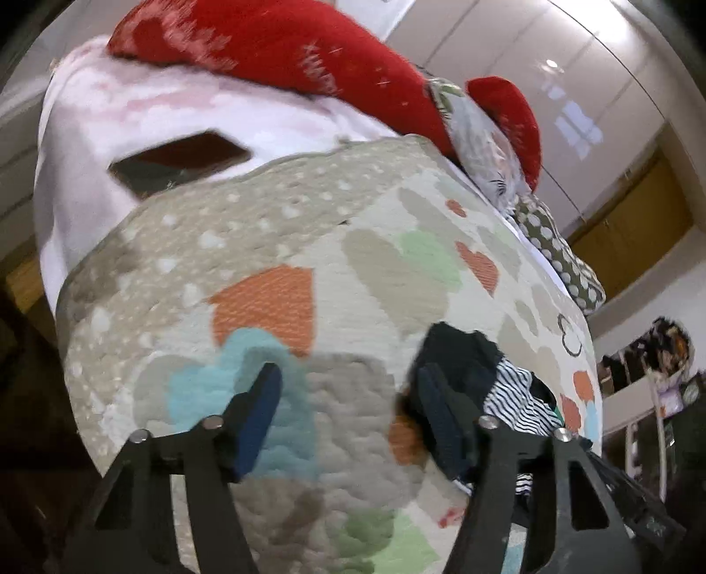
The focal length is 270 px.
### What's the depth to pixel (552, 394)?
9.9 in

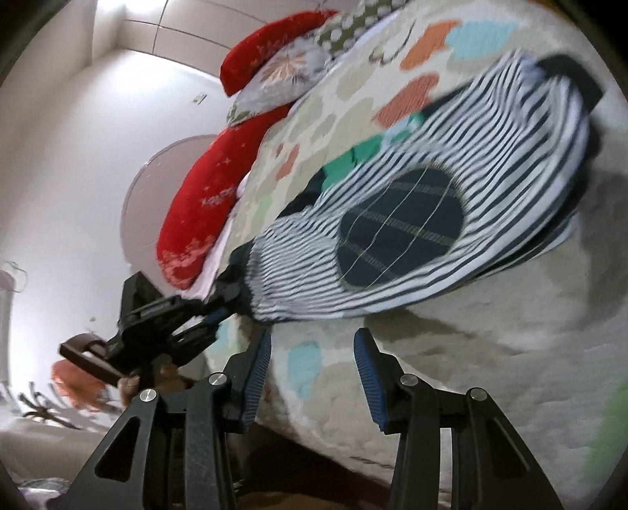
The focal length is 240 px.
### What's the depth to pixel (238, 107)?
26.6 in

